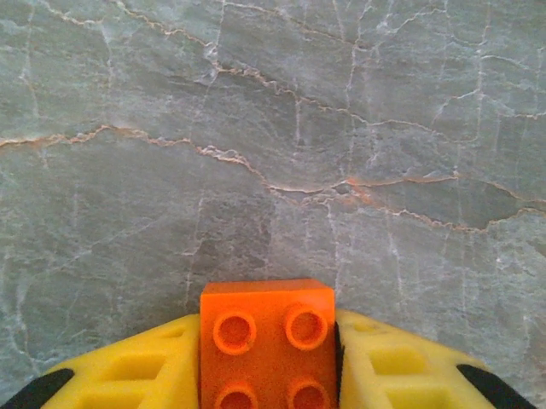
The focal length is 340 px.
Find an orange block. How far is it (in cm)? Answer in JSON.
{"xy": [268, 344], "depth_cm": 7.8}
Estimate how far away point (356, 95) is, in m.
0.11
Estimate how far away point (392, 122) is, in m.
0.11
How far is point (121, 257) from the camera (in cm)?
9.3
